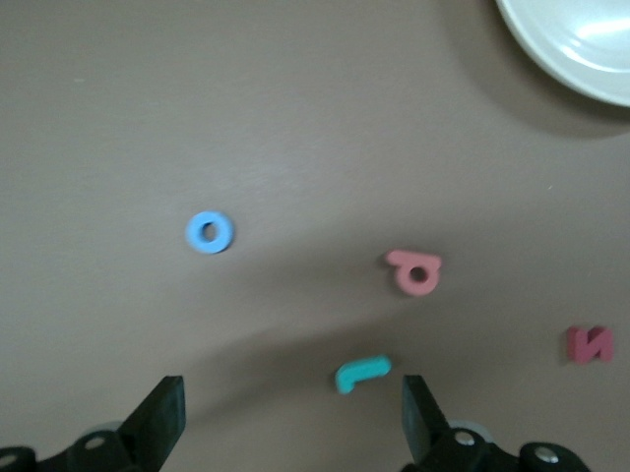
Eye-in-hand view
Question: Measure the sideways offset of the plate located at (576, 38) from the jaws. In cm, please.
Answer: Right: 16.8 cm

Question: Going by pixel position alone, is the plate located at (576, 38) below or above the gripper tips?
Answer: Above

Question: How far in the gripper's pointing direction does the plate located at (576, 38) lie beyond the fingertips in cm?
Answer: Approx. 8.4 cm

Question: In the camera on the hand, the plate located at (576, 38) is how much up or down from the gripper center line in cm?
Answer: Up: 17.9 cm

